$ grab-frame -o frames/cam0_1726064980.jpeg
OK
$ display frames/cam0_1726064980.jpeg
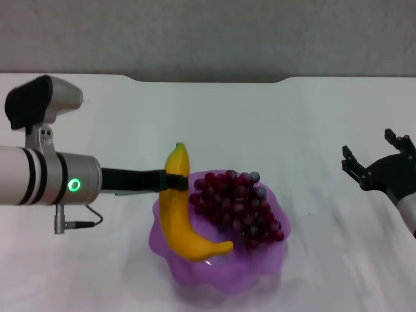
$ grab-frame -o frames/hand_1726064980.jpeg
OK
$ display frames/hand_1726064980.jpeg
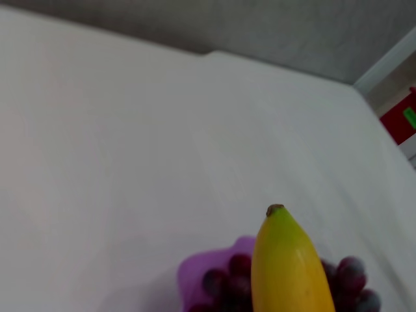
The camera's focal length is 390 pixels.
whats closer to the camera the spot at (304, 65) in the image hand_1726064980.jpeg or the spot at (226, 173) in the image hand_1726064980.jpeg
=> Of the spot at (304, 65) in the image hand_1726064980.jpeg and the spot at (226, 173) in the image hand_1726064980.jpeg, the one in front from the camera's view is the spot at (226, 173) in the image hand_1726064980.jpeg.
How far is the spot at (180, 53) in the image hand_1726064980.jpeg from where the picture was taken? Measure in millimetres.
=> The distance between the lens and the spot at (180, 53) in the image hand_1726064980.jpeg is 486mm.
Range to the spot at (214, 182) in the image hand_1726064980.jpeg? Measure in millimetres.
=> The z-distance from the camera to the spot at (214, 182) in the image hand_1726064980.jpeg is 382mm.
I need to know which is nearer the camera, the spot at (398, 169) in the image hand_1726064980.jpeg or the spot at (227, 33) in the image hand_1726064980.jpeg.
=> Out of the spot at (398, 169) in the image hand_1726064980.jpeg and the spot at (227, 33) in the image hand_1726064980.jpeg, closest to the camera is the spot at (227, 33) in the image hand_1726064980.jpeg.
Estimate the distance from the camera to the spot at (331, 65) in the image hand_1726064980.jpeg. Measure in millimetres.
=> From where the picture was taken, the spot at (331, 65) in the image hand_1726064980.jpeg is about 702mm away.
